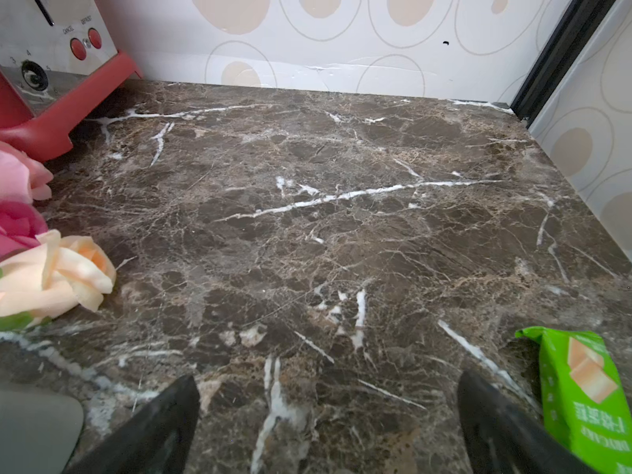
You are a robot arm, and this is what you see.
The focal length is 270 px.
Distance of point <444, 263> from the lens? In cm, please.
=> Roughly 20.5 centimetres from the viewpoint.
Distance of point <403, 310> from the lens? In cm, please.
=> Roughly 18.1 centimetres from the viewpoint.
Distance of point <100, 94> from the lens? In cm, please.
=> Roughly 27.5 centimetres from the viewpoint.
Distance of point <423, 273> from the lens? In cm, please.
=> Roughly 19.9 centimetres from the viewpoint.
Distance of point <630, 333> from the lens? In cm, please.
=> Roughly 17.4 centimetres from the viewpoint.
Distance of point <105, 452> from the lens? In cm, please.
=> Roughly 6.5 centimetres from the viewpoint.
